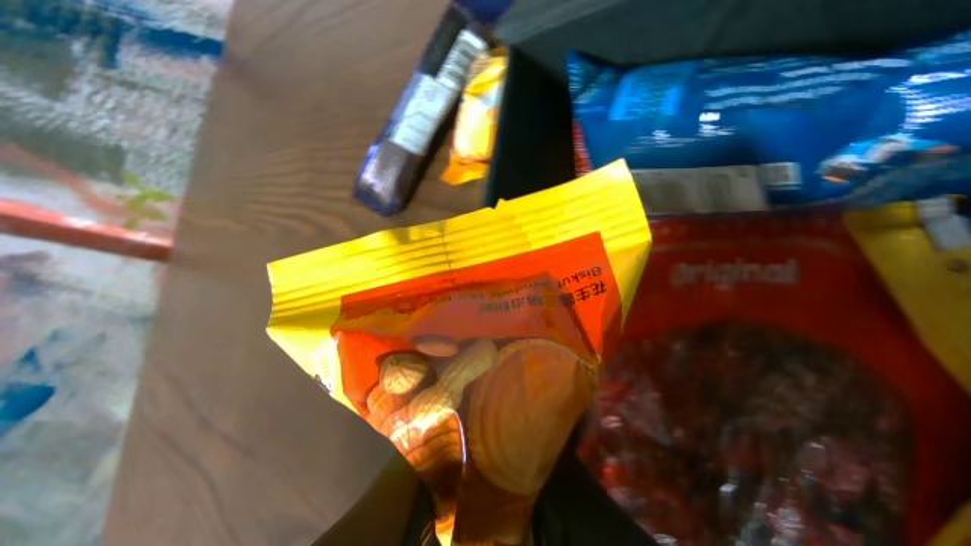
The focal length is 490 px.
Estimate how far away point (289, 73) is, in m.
0.499
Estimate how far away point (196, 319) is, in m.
0.561
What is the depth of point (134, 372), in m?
0.716
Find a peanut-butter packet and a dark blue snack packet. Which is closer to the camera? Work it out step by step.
Peanut-butter packet: at (446, 319), depth ~ 7.6 cm
Dark blue snack packet: at (744, 134), depth ~ 10.4 cm
Compare the depths: 7.6 < 10.4
Closer: peanut-butter packet
